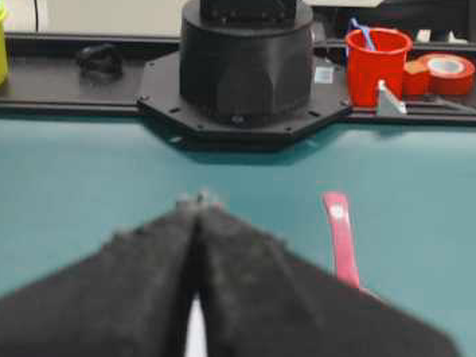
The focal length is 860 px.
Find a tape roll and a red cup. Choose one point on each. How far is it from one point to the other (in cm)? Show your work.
Tape roll: at (447, 74), depth ≈ 85.6 cm
Red cup: at (377, 65), depth ≈ 81.5 cm
Difference across the image ≈ 7.9 cm
Depth difference = 85.6 - 81.5 = 4.1 cm
Distance = √(difference across the image² + depth difference²) = √(7.9² + 4.1²) = 8.9 cm
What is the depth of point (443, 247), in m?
0.630
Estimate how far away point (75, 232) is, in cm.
64.2
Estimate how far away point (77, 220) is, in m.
0.657
